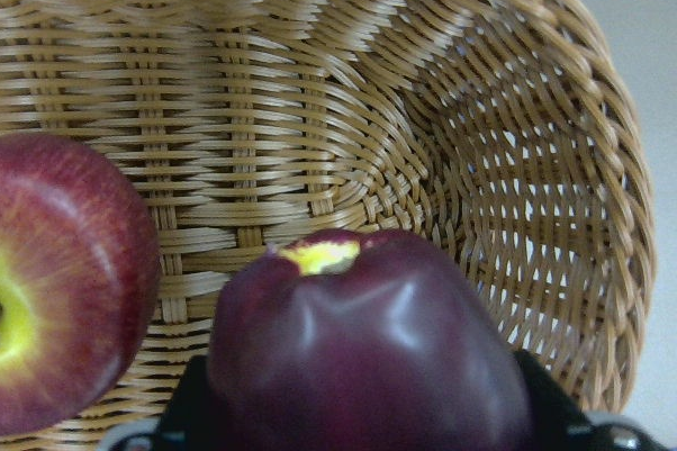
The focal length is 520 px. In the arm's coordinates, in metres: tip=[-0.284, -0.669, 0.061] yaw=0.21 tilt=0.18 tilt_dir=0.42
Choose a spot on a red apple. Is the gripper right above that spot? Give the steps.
Red apple: pixel (59, 249)
Spot straight below the gripper: (327, 317)
Gap right in the picture: about -0.076 m
Gap up in the picture: about 0.047 m
Picture right, in the arm's axes = (cos(yaw), sin(yaw)) = (cos(0.21), sin(0.21)) = (0.978, 0.208)
Picture up, in the arm's axes = (-sin(yaw), cos(yaw)) = (-0.208, 0.978)
Move = gap right * picture right + gap up * picture up = -0.076 * (0.978, 0.208) + 0.047 * (-0.208, 0.978) = (-0.084, 0.030) m
Goal = tip + move = (-0.284, -0.669) + (-0.084, 0.030) = (-0.368, -0.639) m
Length of the move = sqrt((-0.084)^2 + 0.030^2) = 0.089 m
Lined up (within 0.02 m)? 0.089 >= 0.02, so no
